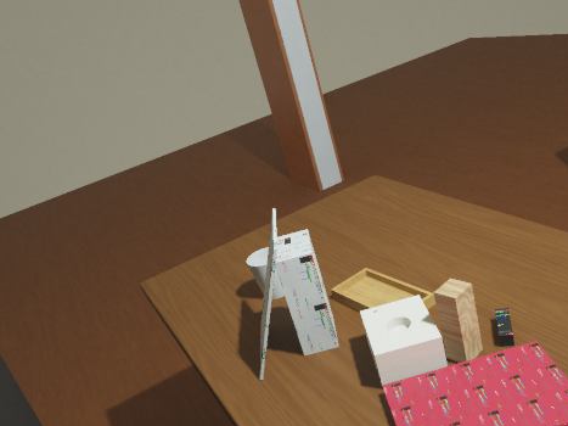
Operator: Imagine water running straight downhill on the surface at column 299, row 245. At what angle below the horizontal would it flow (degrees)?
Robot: 0 deg
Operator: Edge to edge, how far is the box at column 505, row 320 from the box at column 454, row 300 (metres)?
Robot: 0.026 meters
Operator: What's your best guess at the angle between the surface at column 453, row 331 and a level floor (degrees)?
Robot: 90 deg
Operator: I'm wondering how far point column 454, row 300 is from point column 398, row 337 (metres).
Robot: 0.104 meters
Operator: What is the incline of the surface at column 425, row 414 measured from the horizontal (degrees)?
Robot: 0 deg
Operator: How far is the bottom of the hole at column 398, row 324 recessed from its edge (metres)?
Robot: 0.016 meters
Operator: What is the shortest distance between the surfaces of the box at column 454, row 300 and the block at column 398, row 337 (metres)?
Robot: 0.007 meters
